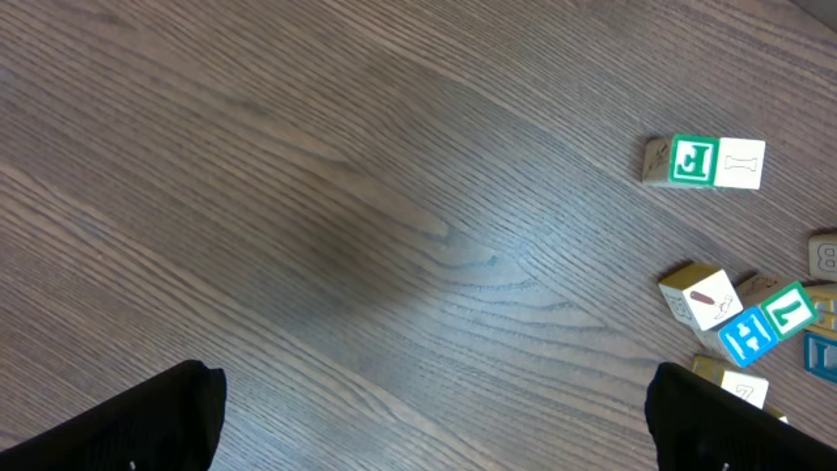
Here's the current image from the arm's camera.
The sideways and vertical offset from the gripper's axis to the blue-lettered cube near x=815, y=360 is 27 centimetres to the right and 13 centimetres down.
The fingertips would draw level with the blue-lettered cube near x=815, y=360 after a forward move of 15 centimetres.
